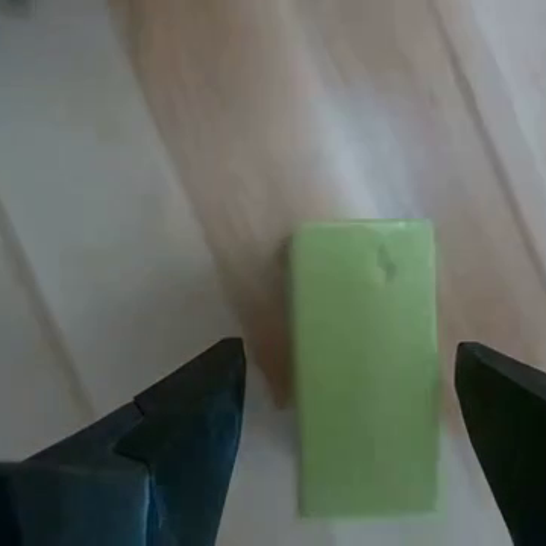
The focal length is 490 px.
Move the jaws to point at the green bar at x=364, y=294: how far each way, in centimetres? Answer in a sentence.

Aiming the tool tip at the green bar without moving forward requires 0.1 centimetres right and 1.8 centimetres up.

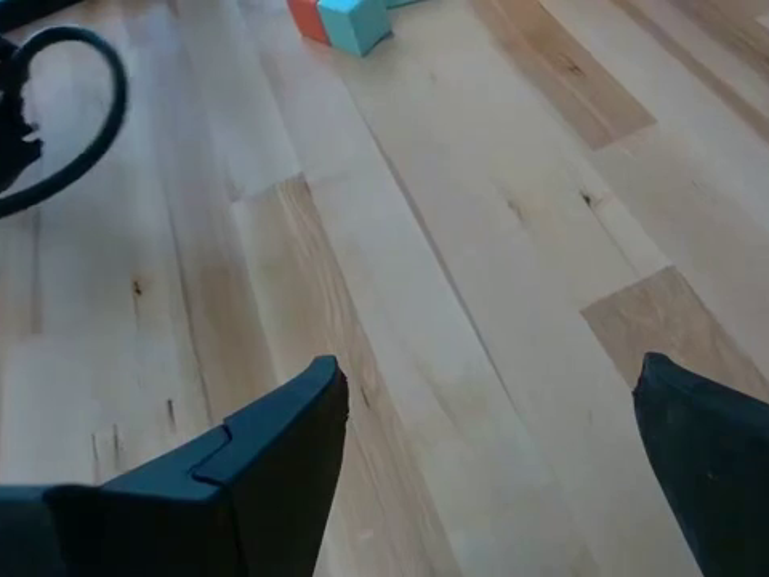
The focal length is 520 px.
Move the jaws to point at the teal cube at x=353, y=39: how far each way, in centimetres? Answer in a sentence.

Aiming the tool tip at the teal cube at x=353, y=39 without moving forward requires 6.6 centimetres left and 9.4 centimetres up.

